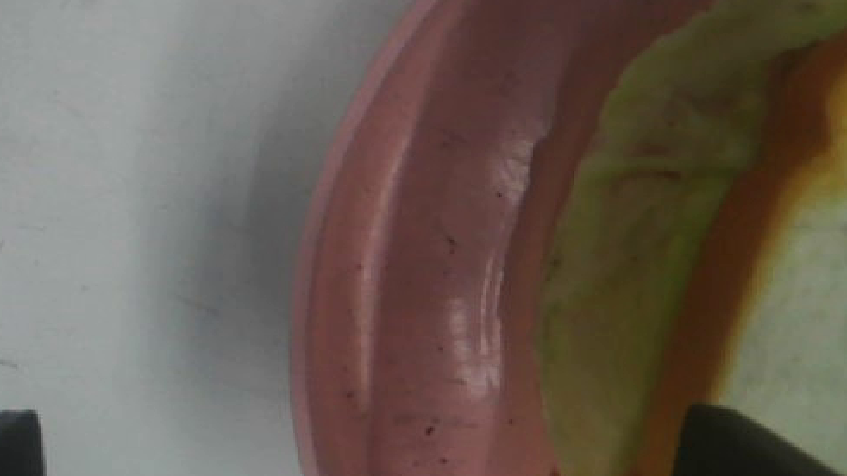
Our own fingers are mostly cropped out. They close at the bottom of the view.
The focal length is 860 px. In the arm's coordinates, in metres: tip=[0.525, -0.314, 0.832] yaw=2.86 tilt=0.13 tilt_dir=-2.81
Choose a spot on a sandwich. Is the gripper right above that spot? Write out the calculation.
Sandwich: at (846, 300)
Going straight down, the gripper lands at: (322, 305)
Offset right in the picture ≈ 0.084 m
Offset up in the picture ≈ 0.016 m
Picture right, in the arm's axes = (cos(yaw), sin(yaw)) = (cos(2.86), sin(2.86)) = (-0.961, 0.278)
Picture up, in the arm's axes = (-sin(yaw), cos(yaw)) = (-0.278, -0.961)
Move = offset right × picture right + offset up × picture up = 0.084 × (-0.961, 0.278) + 0.016 × (-0.278, -0.961) = (-0.085, 0.008) m
Goal = tip + move = (0.525, -0.314) + (-0.085, 0.008) = (0.440, -0.306) m
Length of the move = √((-0.085)² + 0.008²) = 0.085 m
Lined up (within 0.02 m)? 0.085 ≥ 0.02, so no
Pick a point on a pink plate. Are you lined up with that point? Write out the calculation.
Pink plate: at (414, 383)
Going straight down, the gripper lands at: (322, 305)
Offset right in the picture ≈ 0.021 m
Offset up in the picture ≈ -0.020 m
Picture right, in the arm's axes = (cos(yaw), sin(yaw)) = (cos(2.86), sin(2.86)) = (-0.961, 0.278)
Picture up, in the arm's axes = (-sin(yaw), cos(yaw)) = (-0.278, -0.961)
Move = offset right × picture right + offset up × picture up = 0.021 × (-0.961, 0.278) + (-0.020) × (-0.278, -0.961) = (-0.015, 0.025) m
Goal = tip + move = (0.525, -0.314) + (-0.015, 0.025) = (0.510, -0.289) m
Length of the move = √((-0.015)² + 0.025²) = 0.029 m
Lined up (within 0.02 m)? 0.029 ≥ 0.02, so no
